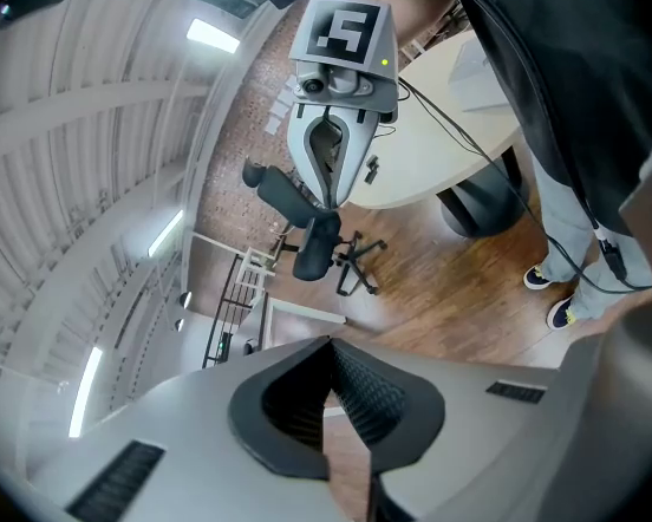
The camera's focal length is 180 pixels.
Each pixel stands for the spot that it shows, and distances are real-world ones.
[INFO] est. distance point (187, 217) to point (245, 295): 2.64 meters
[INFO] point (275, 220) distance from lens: 4.30 meters
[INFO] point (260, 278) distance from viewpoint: 4.57 meters
